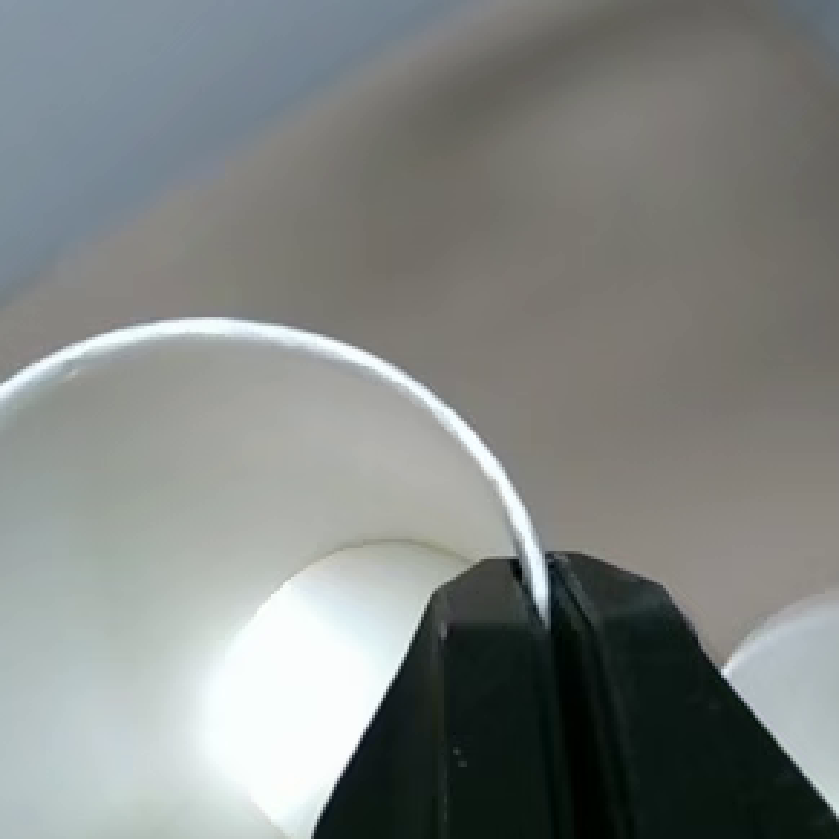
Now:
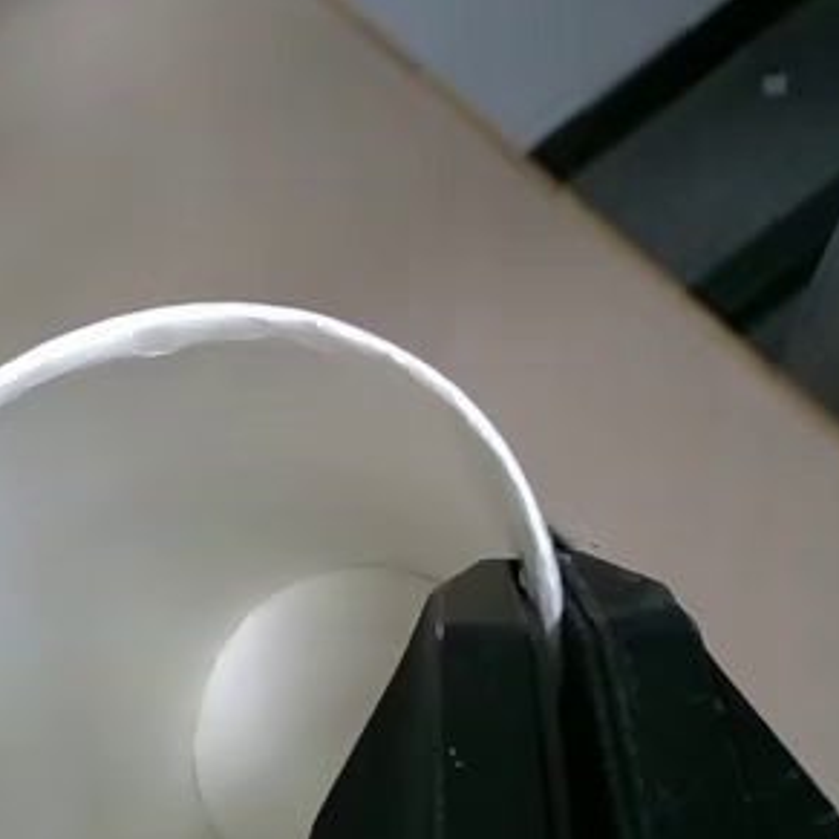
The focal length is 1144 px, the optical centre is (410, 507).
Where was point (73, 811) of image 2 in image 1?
hidden
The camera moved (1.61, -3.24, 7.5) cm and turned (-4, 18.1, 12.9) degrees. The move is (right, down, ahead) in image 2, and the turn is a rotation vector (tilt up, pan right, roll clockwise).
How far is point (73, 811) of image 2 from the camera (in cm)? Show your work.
Match in image 1: hidden, so can't triangulate
Depth ≈ 12.3 cm
